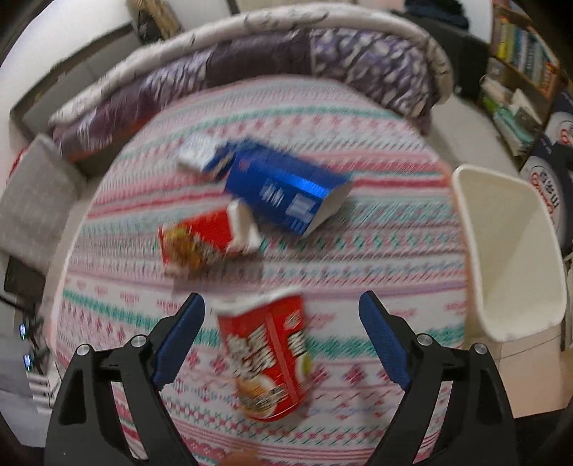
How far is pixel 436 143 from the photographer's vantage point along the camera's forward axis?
57.7 centimetres

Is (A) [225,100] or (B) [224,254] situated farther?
(A) [225,100]

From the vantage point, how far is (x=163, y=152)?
13.06 inches

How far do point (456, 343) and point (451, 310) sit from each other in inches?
1.23

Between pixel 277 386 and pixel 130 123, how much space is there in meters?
0.83

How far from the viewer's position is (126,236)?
0.26 metres

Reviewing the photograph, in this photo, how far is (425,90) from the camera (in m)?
0.33

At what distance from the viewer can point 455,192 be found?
0.20 metres

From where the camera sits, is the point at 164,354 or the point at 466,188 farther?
the point at 466,188

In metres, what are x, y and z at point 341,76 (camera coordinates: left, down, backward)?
(-0.132, -0.357, -0.381)

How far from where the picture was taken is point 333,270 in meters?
0.19

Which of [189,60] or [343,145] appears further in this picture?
[189,60]

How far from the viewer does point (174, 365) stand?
0.07 metres

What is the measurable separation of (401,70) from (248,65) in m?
0.35

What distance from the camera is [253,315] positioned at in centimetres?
12.0

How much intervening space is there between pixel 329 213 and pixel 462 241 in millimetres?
149

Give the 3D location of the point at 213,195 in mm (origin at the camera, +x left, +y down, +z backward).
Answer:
(84, -52, -258)
